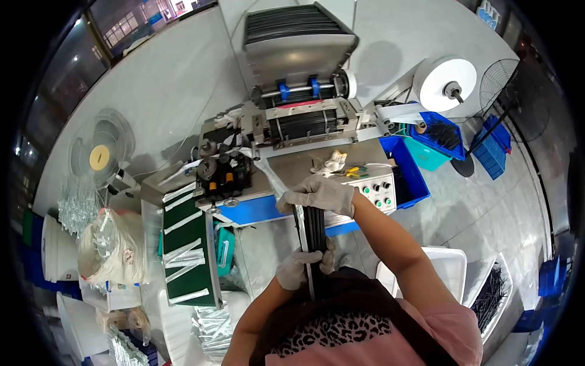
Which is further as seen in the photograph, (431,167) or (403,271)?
(431,167)

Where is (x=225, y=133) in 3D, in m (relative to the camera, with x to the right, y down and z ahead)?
(-0.373, -0.322, 0.895)

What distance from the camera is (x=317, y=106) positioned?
23.88 inches

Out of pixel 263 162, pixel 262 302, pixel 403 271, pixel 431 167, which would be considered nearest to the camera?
pixel 403 271

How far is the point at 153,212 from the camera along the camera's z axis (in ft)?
3.459

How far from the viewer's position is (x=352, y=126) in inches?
28.15

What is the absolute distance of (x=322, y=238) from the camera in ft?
1.137

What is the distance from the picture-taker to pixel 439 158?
1.191m

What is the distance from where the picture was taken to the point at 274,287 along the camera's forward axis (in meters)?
0.359

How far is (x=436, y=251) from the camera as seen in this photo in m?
0.712

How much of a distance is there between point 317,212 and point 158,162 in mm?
1418

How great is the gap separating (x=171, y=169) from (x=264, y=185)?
1.629ft

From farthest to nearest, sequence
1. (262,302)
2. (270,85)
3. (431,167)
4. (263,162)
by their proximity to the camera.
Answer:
(431,167) > (263,162) > (270,85) > (262,302)

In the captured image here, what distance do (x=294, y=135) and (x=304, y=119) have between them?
79 mm

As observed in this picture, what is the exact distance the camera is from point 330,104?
1.959 feet

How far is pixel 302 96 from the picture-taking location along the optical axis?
1.989 feet

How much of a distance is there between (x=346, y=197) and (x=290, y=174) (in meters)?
0.503

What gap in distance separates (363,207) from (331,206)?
0.185ft

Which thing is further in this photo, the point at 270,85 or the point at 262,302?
the point at 270,85

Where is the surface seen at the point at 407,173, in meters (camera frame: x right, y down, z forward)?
(0.851, -0.169, 1.246)

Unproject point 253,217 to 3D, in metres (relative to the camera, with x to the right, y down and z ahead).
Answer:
(-0.325, 0.168, 1.368)

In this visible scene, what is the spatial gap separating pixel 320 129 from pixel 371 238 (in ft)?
1.674
